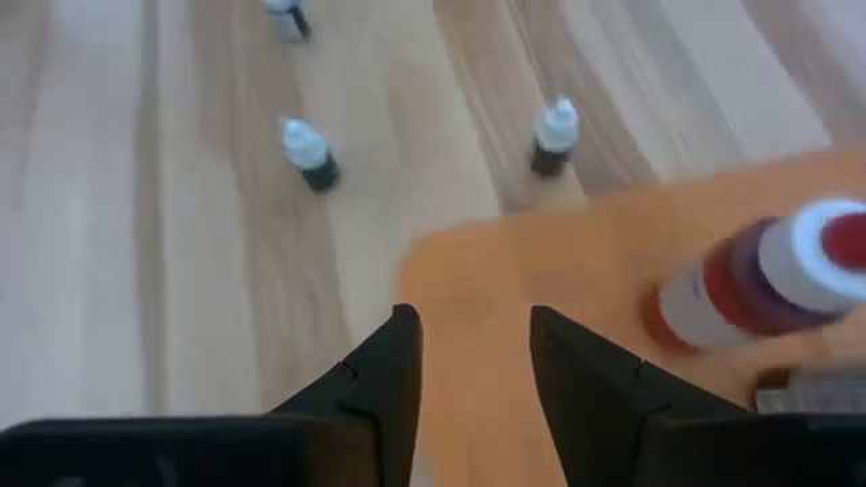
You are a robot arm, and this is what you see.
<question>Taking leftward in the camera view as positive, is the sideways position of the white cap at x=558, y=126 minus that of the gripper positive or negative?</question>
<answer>negative</answer>
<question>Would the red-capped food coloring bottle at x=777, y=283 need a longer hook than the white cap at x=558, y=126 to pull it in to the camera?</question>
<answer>no</answer>
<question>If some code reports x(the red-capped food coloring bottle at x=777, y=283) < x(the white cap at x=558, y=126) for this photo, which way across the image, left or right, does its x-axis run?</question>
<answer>left</answer>
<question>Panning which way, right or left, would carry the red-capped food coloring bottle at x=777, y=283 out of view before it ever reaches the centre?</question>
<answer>left</answer>
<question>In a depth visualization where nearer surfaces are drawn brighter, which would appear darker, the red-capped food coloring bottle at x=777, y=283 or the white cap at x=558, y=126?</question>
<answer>the white cap</answer>
